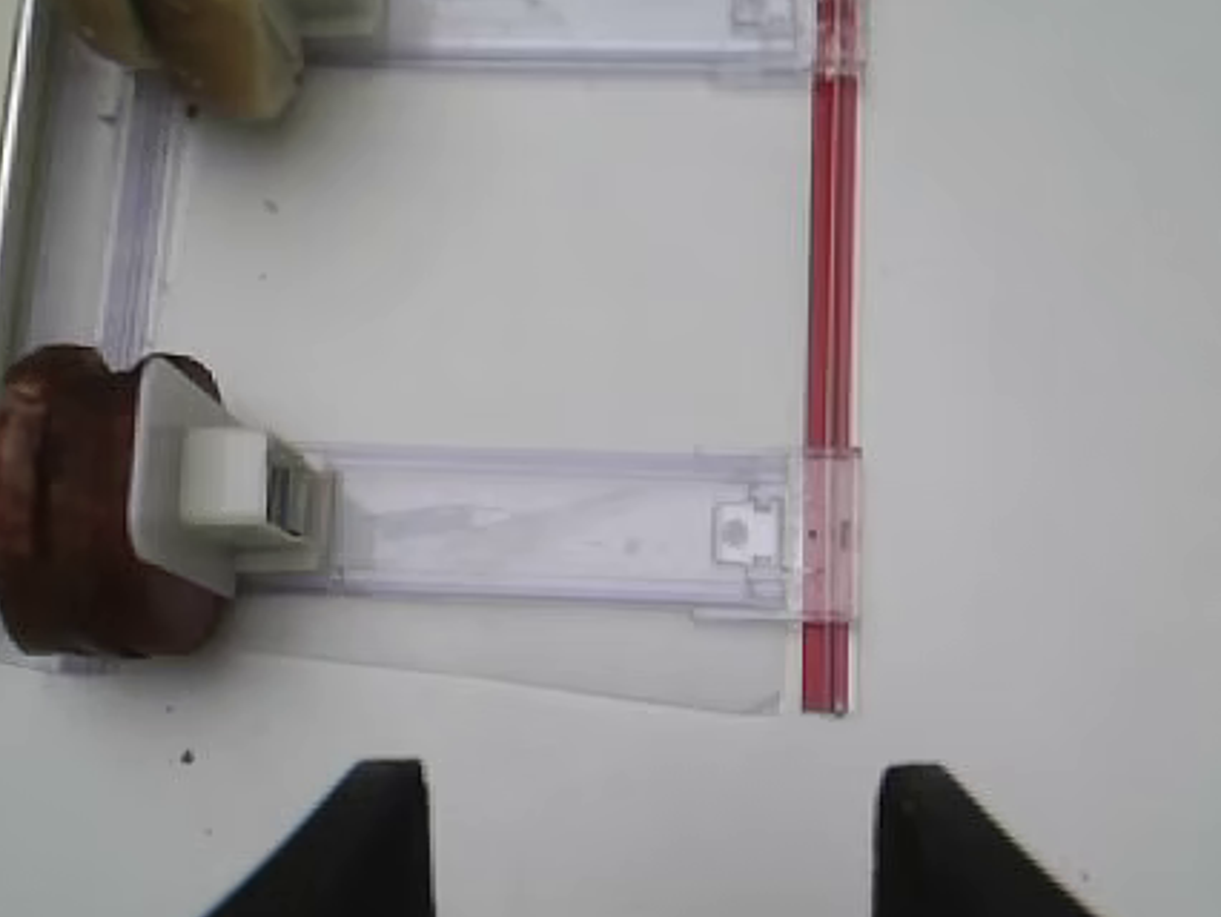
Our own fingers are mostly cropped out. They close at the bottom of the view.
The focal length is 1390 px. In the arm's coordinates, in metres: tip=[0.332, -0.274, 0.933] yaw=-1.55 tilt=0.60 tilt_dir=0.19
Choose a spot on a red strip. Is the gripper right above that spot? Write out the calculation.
Red strip: pixel (829, 402)
Going straight down, the gripper lands at: (744, 824)
Gap right in the picture ~ 0.020 m
Gap up in the picture ~ 0.093 m
Picture right, in the arm's axes = (cos(yaw), sin(yaw)) = (cos(-1.55), sin(-1.55)) = (0.021, -1.000)
Picture up, in the arm's axes = (-sin(yaw), cos(yaw)) = (1.000, 0.021)
Move = gap right * picture right + gap up * picture up = 0.020 * (0.021, -1.000) + 0.093 * (1.000, 0.021) = (0.093, -0.018) m
New position = tip + move = (0.332, -0.274) + (0.093, -0.018) = (0.425, -0.292) m
Distance to move = sqrt(0.093**2 + (-0.018)**2) = 0.095 m
Lined up (within 0.02 m)? 0.095 >= 0.02, so no
